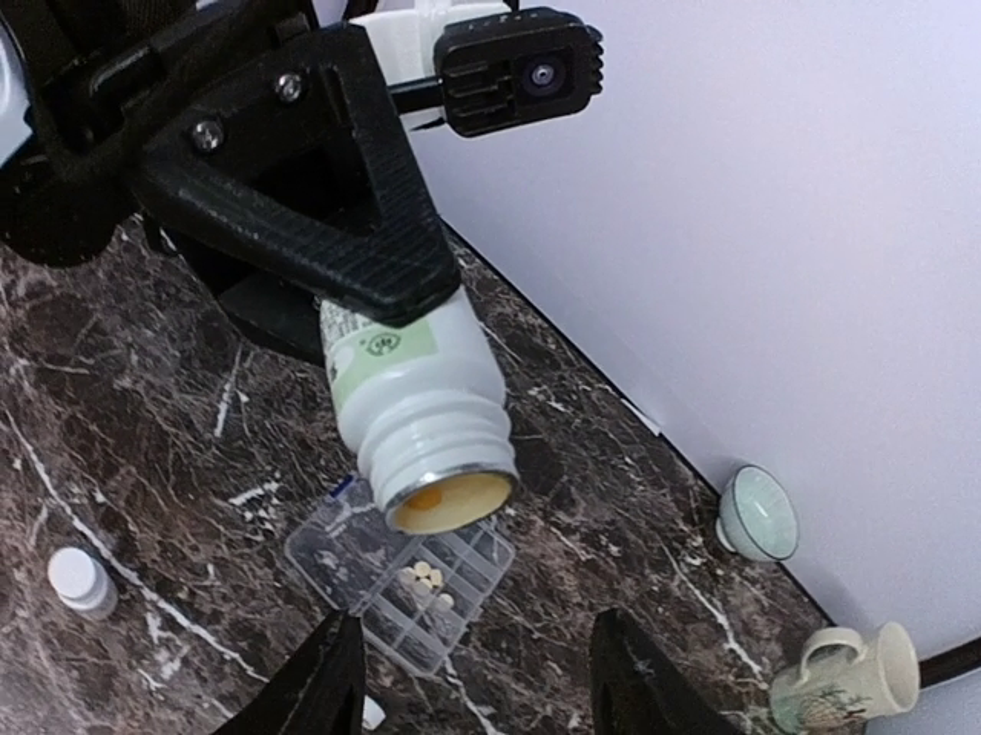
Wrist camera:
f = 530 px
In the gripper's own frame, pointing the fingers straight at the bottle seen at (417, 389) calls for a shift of 1 cm left and 5 cm up.
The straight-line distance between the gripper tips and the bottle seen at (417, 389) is 5 cm.
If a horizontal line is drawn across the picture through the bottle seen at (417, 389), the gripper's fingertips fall below it.
